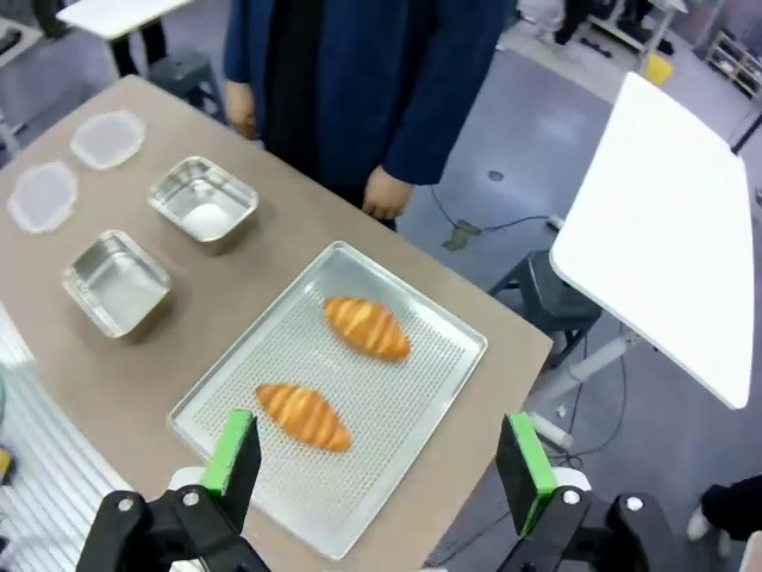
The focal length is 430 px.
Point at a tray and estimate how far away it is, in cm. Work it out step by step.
Pixel: (418, 411)
Edges: (244, 332), (416, 455)
Size in pixels = √((416 − 244)² + (455 − 332)²) = 211 px
Real size ≈ 31.1 cm
Distance = focal length × real size ÷ size in pixels = 430 × 31.1 ÷ 211 = 63.4 cm
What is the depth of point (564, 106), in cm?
263.8
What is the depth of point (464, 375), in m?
0.642
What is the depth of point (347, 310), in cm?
62.8
